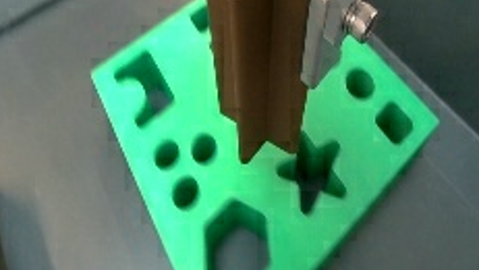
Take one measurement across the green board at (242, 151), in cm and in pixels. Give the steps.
Real span ≈ 23.3 cm
Edges: (132, 41), (336, 245)
Apparent span = √((336 - 132)² + (245 - 41)²) = 288 px
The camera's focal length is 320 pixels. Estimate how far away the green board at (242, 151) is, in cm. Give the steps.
Depth = focal length · real span / apparent span = 320 · 23.3 / 288 = 25.9 cm
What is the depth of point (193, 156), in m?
0.275
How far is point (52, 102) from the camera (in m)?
0.353
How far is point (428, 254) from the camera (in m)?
0.272
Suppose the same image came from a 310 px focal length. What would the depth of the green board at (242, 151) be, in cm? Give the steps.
Depth = focal length · real span / apparent span = 310 · 23.3 / 288 = 25.1 cm
